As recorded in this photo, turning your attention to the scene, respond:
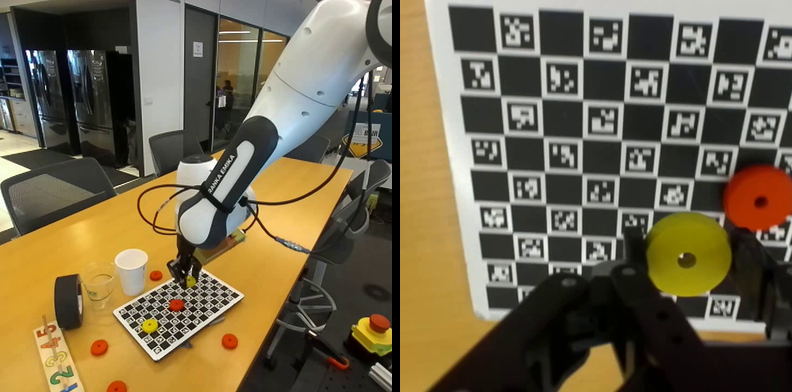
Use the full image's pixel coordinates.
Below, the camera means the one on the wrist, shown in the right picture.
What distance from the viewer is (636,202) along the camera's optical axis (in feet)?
0.719

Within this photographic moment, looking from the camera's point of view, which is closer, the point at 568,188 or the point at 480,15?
the point at 480,15

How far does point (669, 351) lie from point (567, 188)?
14.3cm

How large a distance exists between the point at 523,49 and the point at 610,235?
10.8cm

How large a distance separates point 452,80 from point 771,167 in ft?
0.535

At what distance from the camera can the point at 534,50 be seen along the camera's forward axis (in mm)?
186

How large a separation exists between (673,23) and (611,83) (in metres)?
0.038

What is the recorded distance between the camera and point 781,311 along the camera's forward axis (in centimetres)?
10.8

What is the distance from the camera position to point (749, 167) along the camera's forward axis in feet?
0.665

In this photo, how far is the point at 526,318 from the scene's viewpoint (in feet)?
0.336

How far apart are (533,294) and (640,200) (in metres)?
0.116

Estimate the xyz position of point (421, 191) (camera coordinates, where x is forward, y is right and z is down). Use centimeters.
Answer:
(24.0, -10.2, -0.2)

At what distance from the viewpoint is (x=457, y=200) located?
0.226 m

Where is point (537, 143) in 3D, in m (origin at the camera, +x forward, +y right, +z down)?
(0.207, -0.030, -0.027)

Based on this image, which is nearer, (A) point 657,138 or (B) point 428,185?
(A) point 657,138

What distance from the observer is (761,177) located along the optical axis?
197 millimetres

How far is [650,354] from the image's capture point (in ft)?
0.275

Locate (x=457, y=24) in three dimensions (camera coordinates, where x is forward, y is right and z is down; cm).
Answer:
(18.4, -6.2, -7.7)

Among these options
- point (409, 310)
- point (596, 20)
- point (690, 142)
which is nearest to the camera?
point (596, 20)

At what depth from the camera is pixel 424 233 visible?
25.1cm

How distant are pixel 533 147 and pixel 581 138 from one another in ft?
0.082

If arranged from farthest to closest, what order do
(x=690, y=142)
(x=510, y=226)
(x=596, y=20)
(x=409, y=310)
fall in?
(x=409, y=310)
(x=510, y=226)
(x=690, y=142)
(x=596, y=20)

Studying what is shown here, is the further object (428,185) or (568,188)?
(428,185)
